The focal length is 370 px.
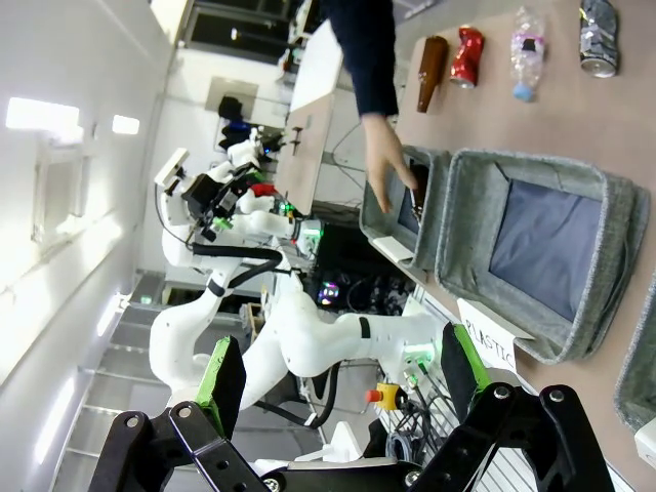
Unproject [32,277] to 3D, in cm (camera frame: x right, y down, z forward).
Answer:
(-216.7, 17.3, 211.3)

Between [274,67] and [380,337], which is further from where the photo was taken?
[274,67]

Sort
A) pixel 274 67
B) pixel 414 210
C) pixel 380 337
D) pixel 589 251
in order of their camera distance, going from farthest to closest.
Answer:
pixel 274 67, pixel 380 337, pixel 414 210, pixel 589 251

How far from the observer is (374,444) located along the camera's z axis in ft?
4.085

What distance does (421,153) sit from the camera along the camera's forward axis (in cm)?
71.7

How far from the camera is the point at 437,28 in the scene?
92.98 inches

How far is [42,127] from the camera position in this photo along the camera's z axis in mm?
1981

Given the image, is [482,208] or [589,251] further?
[482,208]

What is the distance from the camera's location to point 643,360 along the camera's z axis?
0.266 m

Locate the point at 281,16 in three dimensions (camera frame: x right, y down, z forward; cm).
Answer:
(-73.0, -366.2, 493.9)

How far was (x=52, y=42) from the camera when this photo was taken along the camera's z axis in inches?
69.94

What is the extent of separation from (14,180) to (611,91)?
2.778m

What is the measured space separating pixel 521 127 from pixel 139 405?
3873 millimetres

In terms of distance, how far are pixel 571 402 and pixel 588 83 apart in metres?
0.522

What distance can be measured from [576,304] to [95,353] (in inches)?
172.87

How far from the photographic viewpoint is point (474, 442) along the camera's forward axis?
7.6 centimetres

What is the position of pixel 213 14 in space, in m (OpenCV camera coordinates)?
(-1.753, -3.643, 4.692)

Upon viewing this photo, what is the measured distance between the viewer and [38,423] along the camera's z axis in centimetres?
208.6

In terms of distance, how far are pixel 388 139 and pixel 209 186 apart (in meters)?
0.323

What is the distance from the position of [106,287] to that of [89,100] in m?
2.242

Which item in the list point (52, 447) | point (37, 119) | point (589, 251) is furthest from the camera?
point (52, 447)

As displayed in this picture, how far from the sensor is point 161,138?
529.8 centimetres

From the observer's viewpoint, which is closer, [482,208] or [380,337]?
[482,208]
